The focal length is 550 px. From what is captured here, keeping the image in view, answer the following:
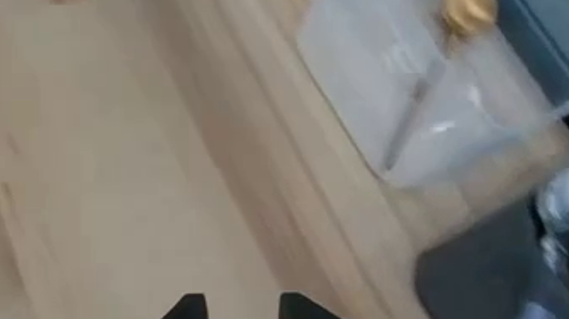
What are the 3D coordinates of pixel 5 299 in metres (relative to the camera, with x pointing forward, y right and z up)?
(0.206, -0.113, -0.057)

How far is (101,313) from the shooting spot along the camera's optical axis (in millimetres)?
221

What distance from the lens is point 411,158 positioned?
1.140ft

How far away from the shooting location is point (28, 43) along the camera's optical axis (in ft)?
0.874

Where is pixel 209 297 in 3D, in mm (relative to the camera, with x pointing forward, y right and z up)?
(248, -35, -64)

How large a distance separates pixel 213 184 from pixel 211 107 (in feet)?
0.149

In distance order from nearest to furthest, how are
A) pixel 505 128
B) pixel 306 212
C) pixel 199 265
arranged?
pixel 199 265, pixel 306 212, pixel 505 128

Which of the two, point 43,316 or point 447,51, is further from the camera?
point 447,51

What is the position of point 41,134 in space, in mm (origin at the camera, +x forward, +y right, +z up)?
(247, -114, 12)

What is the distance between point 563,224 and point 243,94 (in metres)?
0.213

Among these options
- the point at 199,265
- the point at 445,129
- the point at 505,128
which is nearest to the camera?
the point at 199,265

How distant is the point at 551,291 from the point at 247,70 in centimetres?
18.7

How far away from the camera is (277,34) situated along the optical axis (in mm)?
347

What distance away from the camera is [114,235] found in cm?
24.1

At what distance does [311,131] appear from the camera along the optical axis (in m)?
0.323

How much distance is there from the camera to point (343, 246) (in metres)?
0.296

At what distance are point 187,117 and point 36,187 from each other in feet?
0.287

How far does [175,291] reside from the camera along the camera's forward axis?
0.242m

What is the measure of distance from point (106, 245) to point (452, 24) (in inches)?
11.52

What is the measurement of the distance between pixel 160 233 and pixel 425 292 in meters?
0.144

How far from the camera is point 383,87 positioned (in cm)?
36.4

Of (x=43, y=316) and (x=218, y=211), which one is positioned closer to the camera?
(x=43, y=316)

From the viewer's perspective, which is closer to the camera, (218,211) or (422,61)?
(218,211)
